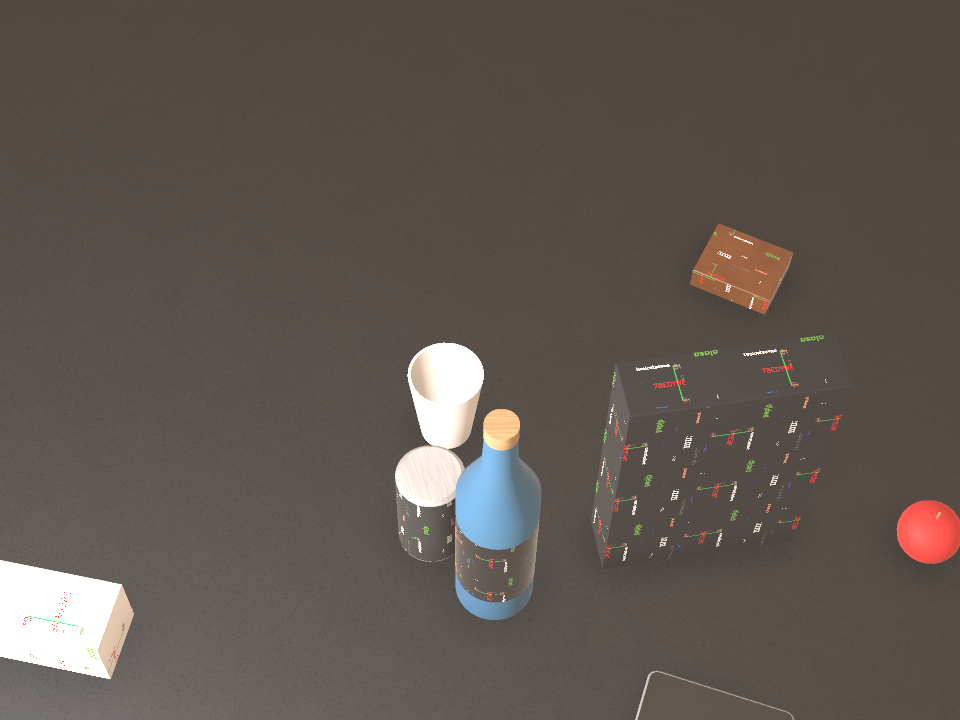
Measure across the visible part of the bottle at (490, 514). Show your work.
True size ≈ 7.4 cm
Edges: (455, 514), (539, 514)
Size in the image = 539 − 455 = 84 px
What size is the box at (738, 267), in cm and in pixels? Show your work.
True size ≈ 9.0 cm
Edges: (703, 253), (779, 283)
Size in the image = √((779 − 703)² + (283 − 253)²) = 82 px
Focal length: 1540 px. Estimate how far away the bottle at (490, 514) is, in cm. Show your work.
Depth = focal length × true size / size in the image = 1540 × 7.4 / 84 = 135.7 cm
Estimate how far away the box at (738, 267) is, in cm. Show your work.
Depth = focal length × true size / size in the image = 1540 × 9.0 / 82 = 169.0 cm
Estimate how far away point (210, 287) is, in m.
1.70
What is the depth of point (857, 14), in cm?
195.6
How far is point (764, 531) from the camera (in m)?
1.51
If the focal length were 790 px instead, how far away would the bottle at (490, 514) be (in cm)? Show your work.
Depth = focal length × true size / size in the image = 790 × 7.4 / 84 = 69.6 cm
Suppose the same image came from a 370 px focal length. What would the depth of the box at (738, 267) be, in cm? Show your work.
Depth = focal length × true size / size in the image = 370 × 9.0 / 82 = 40.6 cm
